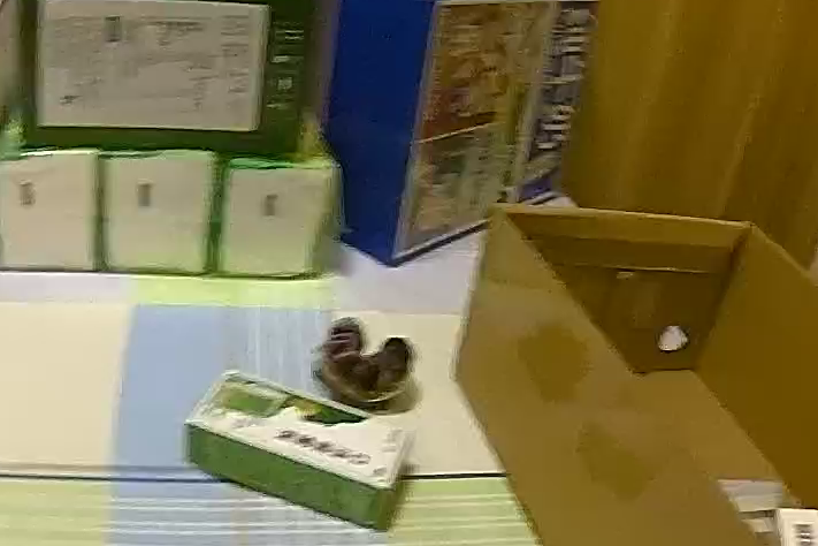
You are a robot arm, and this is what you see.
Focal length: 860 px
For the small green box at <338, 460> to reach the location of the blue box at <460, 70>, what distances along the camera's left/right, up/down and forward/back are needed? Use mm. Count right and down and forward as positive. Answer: +107, -283, +169
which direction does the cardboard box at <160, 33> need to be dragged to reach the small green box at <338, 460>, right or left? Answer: right
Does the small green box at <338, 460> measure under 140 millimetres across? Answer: yes
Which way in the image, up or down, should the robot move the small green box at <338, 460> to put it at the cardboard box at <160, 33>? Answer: up
